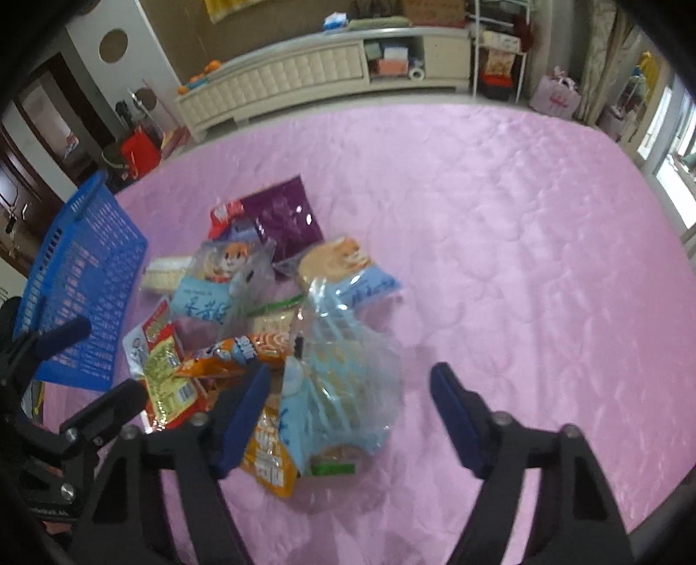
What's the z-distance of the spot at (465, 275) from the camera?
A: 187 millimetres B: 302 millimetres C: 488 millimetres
A: 187 millimetres
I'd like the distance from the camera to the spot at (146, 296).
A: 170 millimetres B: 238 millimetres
B: 238 millimetres
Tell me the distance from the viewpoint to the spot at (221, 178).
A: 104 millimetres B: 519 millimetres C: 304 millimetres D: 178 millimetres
C: 304 millimetres
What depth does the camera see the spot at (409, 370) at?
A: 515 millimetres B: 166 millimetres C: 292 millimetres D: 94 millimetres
B: 166 millimetres
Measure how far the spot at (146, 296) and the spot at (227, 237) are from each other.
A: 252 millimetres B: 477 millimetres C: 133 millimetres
C: 133 millimetres
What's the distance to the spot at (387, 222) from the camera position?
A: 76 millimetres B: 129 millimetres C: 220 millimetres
C: 220 millimetres
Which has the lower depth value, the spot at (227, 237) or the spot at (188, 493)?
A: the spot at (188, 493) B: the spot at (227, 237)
A: the spot at (188, 493)
